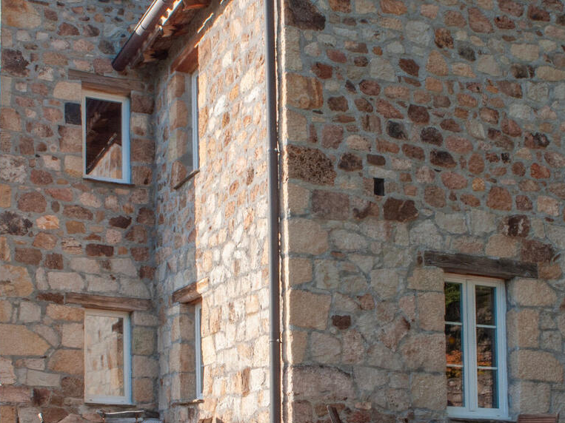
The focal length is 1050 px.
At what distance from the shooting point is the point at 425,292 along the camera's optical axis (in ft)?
28.7

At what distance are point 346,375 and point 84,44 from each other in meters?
5.72

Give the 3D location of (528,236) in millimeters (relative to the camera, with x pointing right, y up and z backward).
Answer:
(2166, -219, -9235)

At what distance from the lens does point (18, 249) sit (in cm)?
1133

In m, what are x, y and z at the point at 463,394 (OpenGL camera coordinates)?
(1.53, -1.55, -8.92)

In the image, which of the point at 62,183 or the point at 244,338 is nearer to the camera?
the point at 244,338

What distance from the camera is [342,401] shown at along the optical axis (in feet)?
27.1

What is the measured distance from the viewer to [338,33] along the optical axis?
29.2ft

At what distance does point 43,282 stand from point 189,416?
2.26m

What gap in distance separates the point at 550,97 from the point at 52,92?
5556 mm

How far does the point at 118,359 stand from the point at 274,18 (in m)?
4.67

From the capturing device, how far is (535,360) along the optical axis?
29.6 ft

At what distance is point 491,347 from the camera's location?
9110 mm

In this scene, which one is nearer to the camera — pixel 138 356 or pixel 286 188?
pixel 286 188

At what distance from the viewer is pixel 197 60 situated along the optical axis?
11.3 m

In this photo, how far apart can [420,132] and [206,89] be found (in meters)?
2.52

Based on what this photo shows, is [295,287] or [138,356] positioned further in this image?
[138,356]

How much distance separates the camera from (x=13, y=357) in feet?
36.5

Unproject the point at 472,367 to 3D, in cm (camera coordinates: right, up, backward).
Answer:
(162, -133, -899)

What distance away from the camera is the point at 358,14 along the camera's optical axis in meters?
9.02

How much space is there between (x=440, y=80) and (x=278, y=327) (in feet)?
8.73
